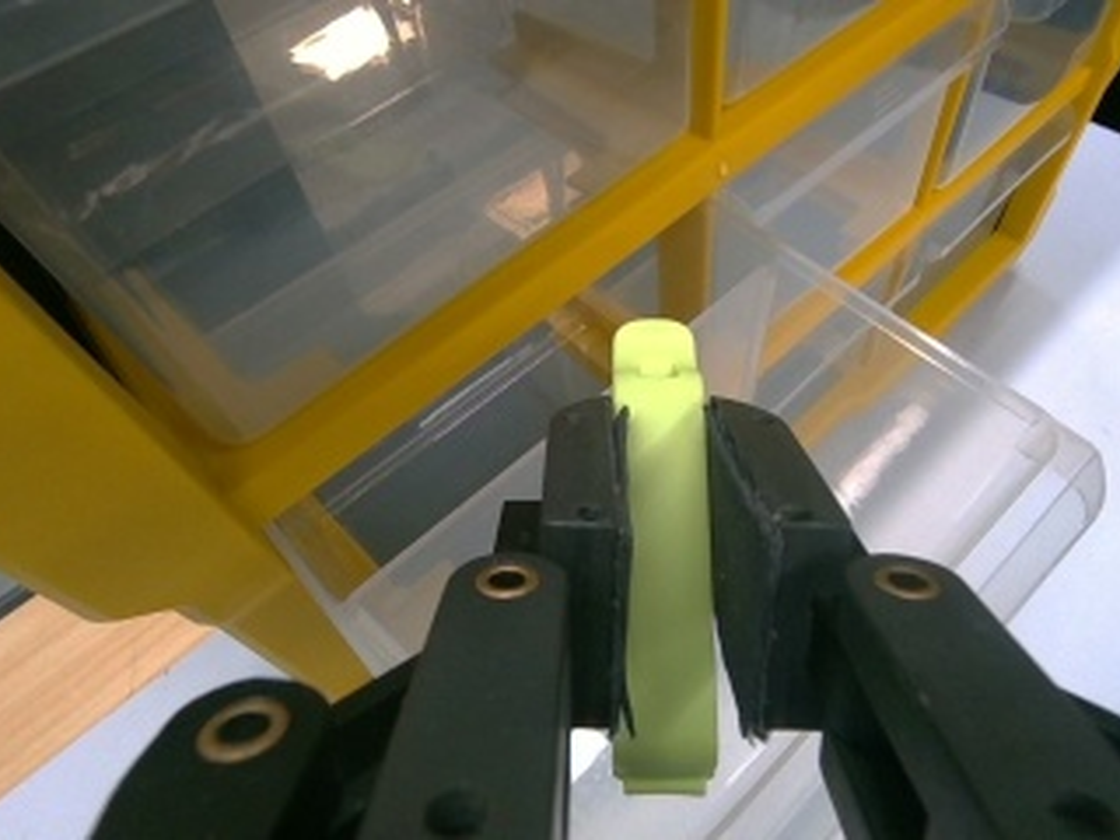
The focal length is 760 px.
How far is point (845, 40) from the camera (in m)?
0.179
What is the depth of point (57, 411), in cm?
8.8
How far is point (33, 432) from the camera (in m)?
0.087
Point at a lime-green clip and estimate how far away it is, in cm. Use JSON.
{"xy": [659, 757], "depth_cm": 7.9}
